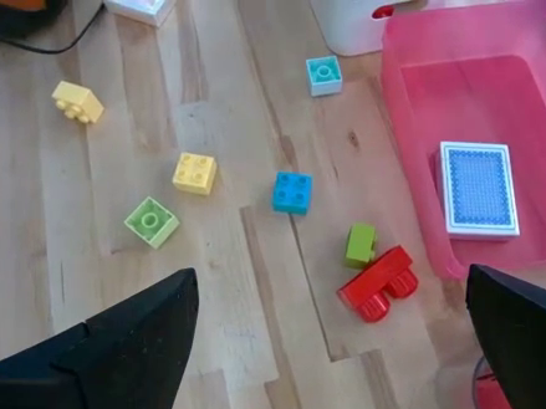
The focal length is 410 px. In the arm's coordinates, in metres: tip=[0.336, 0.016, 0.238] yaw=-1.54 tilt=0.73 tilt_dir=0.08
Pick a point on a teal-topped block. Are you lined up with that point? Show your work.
Teal-topped block: at (323, 68)
Where the gripper would land if it went straight down: (329, 349)
Error right in the picture ~ 0.000 m
Error up in the picture ~ 0.270 m
Picture right, in the arm's axes = (cos(yaw), sin(yaw)) = (cos(-1.54), sin(-1.54)) = (0.031, -1.000)
Picture up, in the arm's axes = (-sin(yaw), cos(yaw)) = (1.000, 0.031)
Move = error right * picture right + error up * picture up = 0.000 * (0.031, -1.000) + 0.270 * (1.000, 0.031) = (0.270, 0.008) m
Goal = tip + move = (0.336, 0.016) + (0.270, 0.008) = (0.606, 0.024) m
Distance to move = sqrt(0.270**2 + 0.008**2) = 0.270 m
Lined up (within 0.02 m)? 0.270 >= 0.02, so no
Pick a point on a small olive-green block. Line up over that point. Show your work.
Small olive-green block: at (152, 223)
Where the gripper would land if it went straight down: (329, 349)
Error right in the picture ~ -0.155 m
Error up in the picture ~ 0.106 m
Picture right, in the arm's axes = (cos(yaw), sin(yaw)) = (cos(-1.54), sin(-1.54)) = (0.031, -1.000)
Picture up, in the arm's axes = (-sin(yaw), cos(yaw)) = (1.000, 0.031)
Move = error right * picture right + error up * picture up = -0.155 * (0.031, -1.000) + 0.106 * (1.000, 0.031) = (0.101, 0.158) m
Goal = tip + move = (0.336, 0.016) + (0.101, 0.158) = (0.437, 0.174) m
Distance to move = sqrt(0.101**2 + 0.158**2) = 0.188 m
Lined up before the move (within 0.02 m)? 0.188 >= 0.02, so no
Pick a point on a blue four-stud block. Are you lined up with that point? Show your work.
Blue four-stud block: at (294, 182)
Where the gripper would land if it went straight down: (329, 349)
Error right in the picture ~ -0.030 m
Error up in the picture ~ 0.144 m
Picture right, in the arm's axes = (cos(yaw), sin(yaw)) = (cos(-1.54), sin(-1.54)) = (0.031, -1.000)
Picture up, in the arm's axes = (-sin(yaw), cos(yaw)) = (1.000, 0.031)
Move = error right * picture right + error up * picture up = -0.030 * (0.031, -1.000) + 0.144 * (1.000, 0.031) = (0.143, 0.034) m
Goal = tip + move = (0.336, 0.016) + (0.143, 0.034) = (0.479, 0.050) m
Distance to move = sqrt(0.143**2 + 0.034**2) = 0.147 m
Lined up (within 0.02 m)? 0.147 >= 0.02, so no
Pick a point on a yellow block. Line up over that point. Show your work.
Yellow block: at (77, 103)
Where the gripper would land if it went straight down: (329, 349)
Error right in the picture ~ -0.235 m
Error up in the picture ~ 0.220 m
Picture right, in the arm's axes = (cos(yaw), sin(yaw)) = (cos(-1.54), sin(-1.54)) = (0.031, -1.000)
Picture up, in the arm's axes = (-sin(yaw), cos(yaw)) = (1.000, 0.031)
Move = error right * picture right + error up * picture up = -0.235 * (0.031, -1.000) + 0.220 * (1.000, 0.031) = (0.213, 0.242) m
Goal = tip + move = (0.336, 0.016) + (0.213, 0.242) = (0.549, 0.258) m
Distance to move = sqrt(0.213**2 + 0.242**2) = 0.322 m
Lined up before the move (within 0.02 m)? 0.322 >= 0.02, so no
